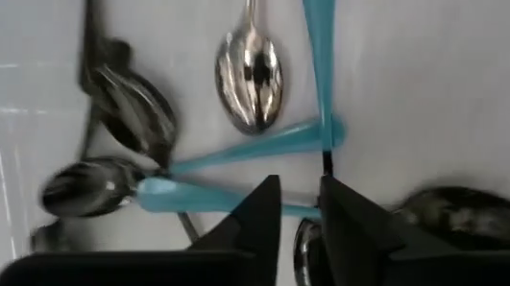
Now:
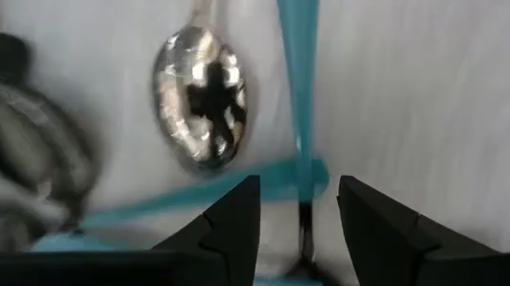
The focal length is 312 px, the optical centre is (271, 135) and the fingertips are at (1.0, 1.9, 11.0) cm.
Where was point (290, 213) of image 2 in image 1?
[316, 159]
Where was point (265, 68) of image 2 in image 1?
[296, 52]
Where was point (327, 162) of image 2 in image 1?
[346, 120]
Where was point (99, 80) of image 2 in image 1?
[178, 66]
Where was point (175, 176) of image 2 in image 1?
[232, 134]
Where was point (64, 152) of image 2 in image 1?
[158, 121]
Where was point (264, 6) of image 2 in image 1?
[294, 4]
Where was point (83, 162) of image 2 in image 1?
[170, 125]
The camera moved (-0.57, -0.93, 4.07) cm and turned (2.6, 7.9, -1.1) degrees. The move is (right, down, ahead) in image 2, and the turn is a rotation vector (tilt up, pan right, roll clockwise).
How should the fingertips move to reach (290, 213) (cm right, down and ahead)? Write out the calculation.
Match in image 1: (316, 159)
Lens distortion: small
Corrected for the turn = (316, 159) rotated by (-2.6, -7.9, 1.1) degrees = (272, 173)
Parallax in y = 173 - 213 = -40 px
Pixels from centre = 173 - 135 = 38 px
Depth = (focal length * move down - pixels from centre * move ahead) / parallax = (312 * (-0.93) - 38 * 4.07) / (-40) = (-290.16 - 154.66) / (-40) = -444.82 / (-40) = 11.1 cm
Right of the camera = (x - centre x) * depth / focal length = (290 - 271) * 11.1 / 312 = 0.7 cm
Down from the camera = (y - centre y) * depth / focal length = (213 - 135) * 11.1 / 312 = 2.8 cm
Offset = (right, down, depth) - fingertips = (0.7, 2.8, 11.1) - (1.0, 1.9, 11.0) = (-0.3, 0.9, 0.1) cm
Between the fingers? yes
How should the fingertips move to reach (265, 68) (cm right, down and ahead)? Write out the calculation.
Match in image 1: (296, 52)
Lens distortion: small, but the parallax is too slight for a reliable depth
Depth: about 11.1 cm
Right of the camera = (x - centre x) * depth / focal length = (265 - 271) * 11.1 / 312 = -0.2 cm
Down from the camera = (y - centre y) * depth / focal length = (68 - 135) * 11.1 / 312 = -2.4 cm
Offset = (right, down, depth) - fingertips = (-0.2, -2.4, 11.1) - (1.0, 1.9, 11.0) = (-1.2, -4.3, 0.1) cm
Between the fingers? no
